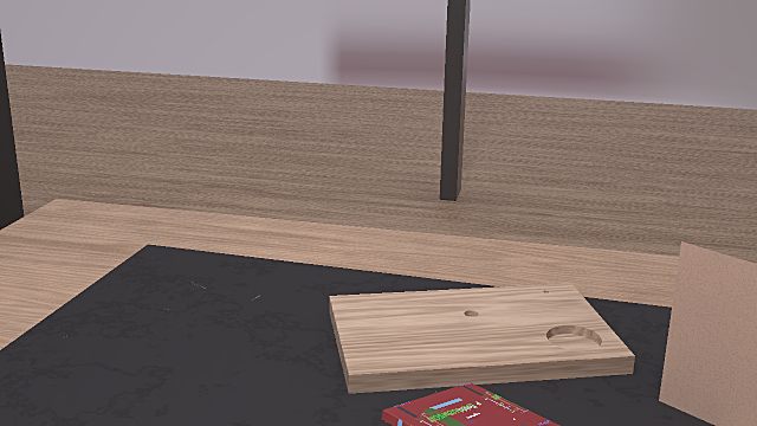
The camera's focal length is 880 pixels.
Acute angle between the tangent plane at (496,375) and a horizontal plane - 90°
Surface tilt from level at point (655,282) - 0°
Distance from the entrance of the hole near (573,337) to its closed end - 0.7 centimetres
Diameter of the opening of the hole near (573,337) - 3.8 centimetres
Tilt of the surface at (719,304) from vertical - 0°
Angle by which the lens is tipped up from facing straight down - 70°
